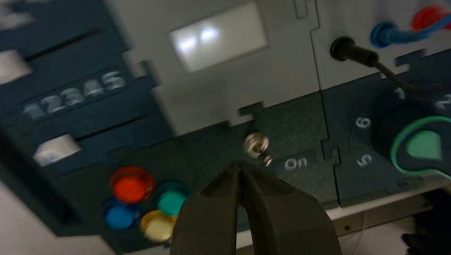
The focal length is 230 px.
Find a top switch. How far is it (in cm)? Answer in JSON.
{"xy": [257, 145], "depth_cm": 16.2}
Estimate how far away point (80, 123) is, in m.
0.155
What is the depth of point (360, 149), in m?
0.165
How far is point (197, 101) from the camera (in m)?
0.149
